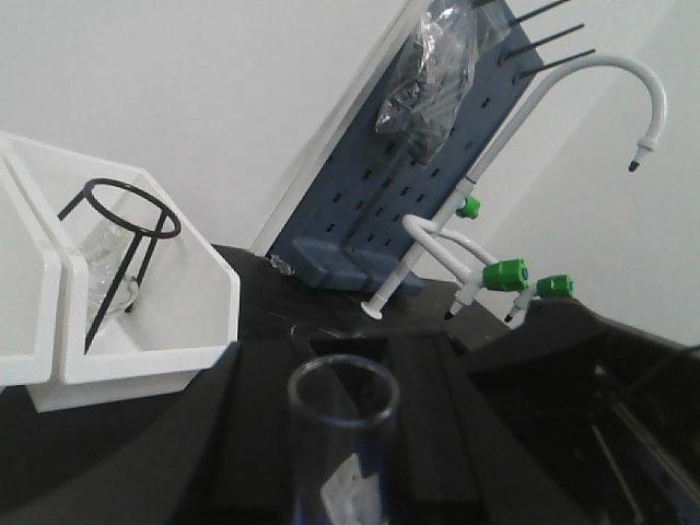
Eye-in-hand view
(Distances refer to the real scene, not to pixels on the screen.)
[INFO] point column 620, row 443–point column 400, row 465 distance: 15.5 cm.
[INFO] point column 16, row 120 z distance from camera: 51.9 cm.
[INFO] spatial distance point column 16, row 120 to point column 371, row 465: 55.0 cm.
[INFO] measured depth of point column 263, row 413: 9.3 cm.
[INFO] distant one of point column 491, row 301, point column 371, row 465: Point column 491, row 301.
